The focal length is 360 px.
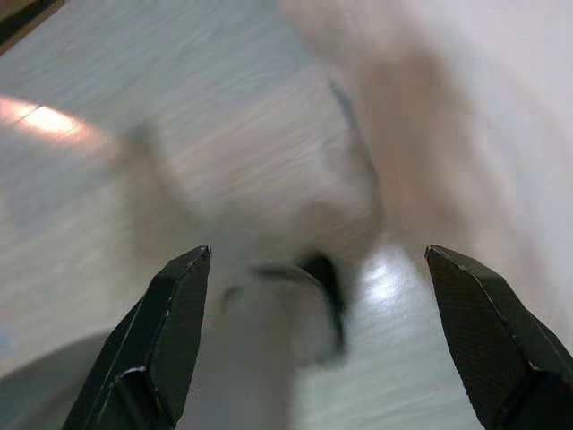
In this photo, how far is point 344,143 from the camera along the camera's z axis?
1.910 feet

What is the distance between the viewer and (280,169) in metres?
0.64

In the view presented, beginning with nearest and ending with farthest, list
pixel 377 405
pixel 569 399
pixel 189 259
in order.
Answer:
pixel 569 399
pixel 189 259
pixel 377 405

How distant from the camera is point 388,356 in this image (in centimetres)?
57.4

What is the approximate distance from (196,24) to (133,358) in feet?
2.48

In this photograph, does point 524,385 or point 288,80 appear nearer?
point 524,385

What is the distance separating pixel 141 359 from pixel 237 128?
631 mm

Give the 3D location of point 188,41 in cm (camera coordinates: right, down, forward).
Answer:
(-19.0, -32.8, 70.3)

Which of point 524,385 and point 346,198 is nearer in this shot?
point 524,385

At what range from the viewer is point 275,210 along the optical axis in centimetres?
63.4

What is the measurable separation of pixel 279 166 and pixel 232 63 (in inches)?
8.64

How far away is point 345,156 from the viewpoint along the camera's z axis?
580 mm

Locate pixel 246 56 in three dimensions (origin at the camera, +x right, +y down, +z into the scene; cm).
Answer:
(-7.3, -28.4, 67.0)

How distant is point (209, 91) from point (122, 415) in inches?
26.93

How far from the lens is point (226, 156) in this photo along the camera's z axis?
26.50 inches

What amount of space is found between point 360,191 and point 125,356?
1.733ft

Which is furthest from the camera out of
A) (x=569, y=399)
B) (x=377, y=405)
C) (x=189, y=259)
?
(x=377, y=405)

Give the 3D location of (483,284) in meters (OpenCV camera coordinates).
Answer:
(0.046, 0.017, 0.083)

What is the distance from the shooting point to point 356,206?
1.896ft

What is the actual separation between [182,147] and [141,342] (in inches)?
26.33

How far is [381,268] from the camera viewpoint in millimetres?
574

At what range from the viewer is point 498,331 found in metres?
0.07

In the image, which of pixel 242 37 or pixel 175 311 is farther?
pixel 242 37
